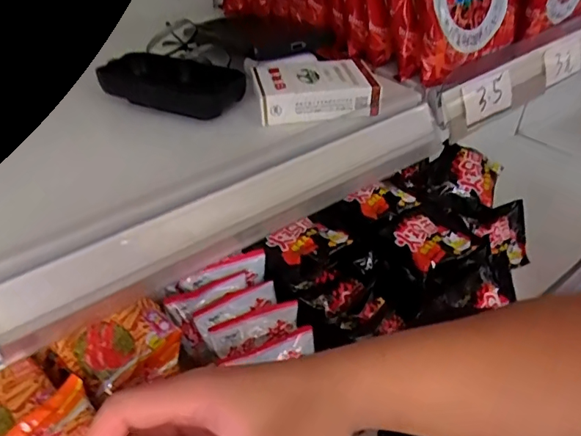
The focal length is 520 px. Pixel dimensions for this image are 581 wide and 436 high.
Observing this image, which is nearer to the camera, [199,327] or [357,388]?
[357,388]

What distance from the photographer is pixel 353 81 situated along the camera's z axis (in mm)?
373

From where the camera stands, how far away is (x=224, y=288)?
30.03 inches

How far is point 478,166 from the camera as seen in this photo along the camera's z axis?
917 millimetres

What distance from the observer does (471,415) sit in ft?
1.02

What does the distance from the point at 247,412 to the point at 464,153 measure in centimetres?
77.8

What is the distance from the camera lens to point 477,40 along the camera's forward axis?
16.94 inches

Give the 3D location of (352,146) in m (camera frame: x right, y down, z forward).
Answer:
(0.043, -0.050, 0.363)

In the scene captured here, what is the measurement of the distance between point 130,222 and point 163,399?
3.73 inches

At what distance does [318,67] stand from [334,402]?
9.45 inches

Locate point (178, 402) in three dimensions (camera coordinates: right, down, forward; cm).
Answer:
(-5.6, 9.3, 26.1)

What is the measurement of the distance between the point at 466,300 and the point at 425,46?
47.3 centimetres

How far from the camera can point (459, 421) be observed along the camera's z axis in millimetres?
314

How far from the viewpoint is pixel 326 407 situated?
0.27m

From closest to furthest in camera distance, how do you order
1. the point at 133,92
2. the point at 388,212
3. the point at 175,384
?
the point at 175,384 → the point at 133,92 → the point at 388,212

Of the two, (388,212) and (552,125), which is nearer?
(388,212)

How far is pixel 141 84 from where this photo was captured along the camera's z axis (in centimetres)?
39.9

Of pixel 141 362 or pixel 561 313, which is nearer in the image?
pixel 561 313

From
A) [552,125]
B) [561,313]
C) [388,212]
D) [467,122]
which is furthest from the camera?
[552,125]

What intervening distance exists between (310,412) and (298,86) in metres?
0.22

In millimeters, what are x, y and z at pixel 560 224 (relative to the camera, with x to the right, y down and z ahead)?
(744, 19, 1432)

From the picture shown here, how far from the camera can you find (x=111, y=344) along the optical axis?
0.62m

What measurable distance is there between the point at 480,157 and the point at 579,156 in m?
0.34
